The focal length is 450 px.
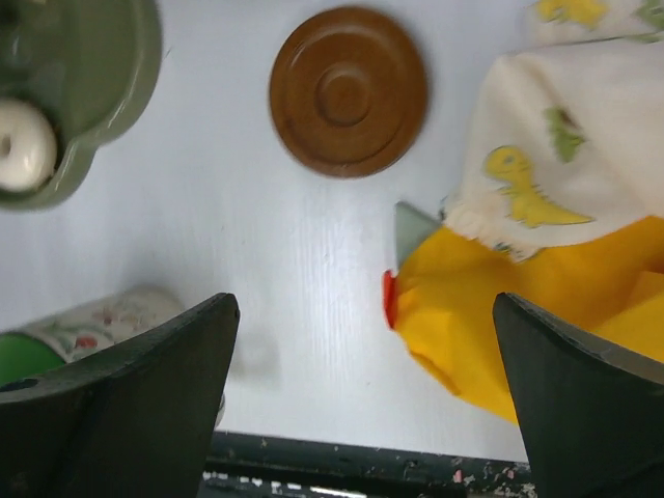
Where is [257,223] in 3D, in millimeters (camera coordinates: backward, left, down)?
(-344, 55, -19)

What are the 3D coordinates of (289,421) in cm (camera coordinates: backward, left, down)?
(-36.4, 3.3, 13.9)

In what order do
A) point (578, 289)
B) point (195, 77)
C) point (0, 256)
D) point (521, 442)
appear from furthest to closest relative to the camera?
1. point (0, 256)
2. point (195, 77)
3. point (521, 442)
4. point (578, 289)

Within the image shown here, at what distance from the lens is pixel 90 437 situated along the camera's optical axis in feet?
0.247

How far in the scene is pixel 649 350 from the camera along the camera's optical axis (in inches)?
7.48

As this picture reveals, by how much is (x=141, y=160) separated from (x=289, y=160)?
12.9 cm

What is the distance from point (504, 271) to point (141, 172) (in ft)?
0.943

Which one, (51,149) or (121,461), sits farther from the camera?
(51,149)

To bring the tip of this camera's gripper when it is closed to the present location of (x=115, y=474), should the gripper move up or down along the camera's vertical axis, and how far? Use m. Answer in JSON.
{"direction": "down", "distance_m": 0.023}

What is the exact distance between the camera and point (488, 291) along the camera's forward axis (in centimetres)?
26.2

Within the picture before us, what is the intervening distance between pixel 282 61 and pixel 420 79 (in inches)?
3.76

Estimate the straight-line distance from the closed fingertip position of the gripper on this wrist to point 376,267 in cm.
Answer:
16.9

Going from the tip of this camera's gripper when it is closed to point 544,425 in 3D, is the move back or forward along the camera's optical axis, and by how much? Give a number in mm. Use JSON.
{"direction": "back", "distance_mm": 45}

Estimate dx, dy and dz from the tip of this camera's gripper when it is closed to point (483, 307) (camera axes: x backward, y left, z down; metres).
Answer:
(-0.102, -0.077, 0.016)

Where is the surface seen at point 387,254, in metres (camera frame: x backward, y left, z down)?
(-0.313, -0.039, 0.004)

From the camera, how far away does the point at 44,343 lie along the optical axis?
0.282 m

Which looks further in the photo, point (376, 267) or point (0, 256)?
point (0, 256)

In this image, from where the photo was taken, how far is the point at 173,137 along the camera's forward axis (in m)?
0.356

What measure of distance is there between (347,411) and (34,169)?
30.8 cm

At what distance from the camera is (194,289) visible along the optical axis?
37.3cm

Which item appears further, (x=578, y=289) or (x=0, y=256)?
(x=0, y=256)

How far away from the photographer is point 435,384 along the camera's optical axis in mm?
317

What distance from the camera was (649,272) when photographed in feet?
0.755

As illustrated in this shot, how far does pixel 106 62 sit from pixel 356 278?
0.252 m

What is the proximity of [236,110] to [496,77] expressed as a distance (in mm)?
194

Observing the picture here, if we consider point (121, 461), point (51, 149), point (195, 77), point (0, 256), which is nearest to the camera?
point (121, 461)

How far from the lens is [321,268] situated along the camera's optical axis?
33.2 cm
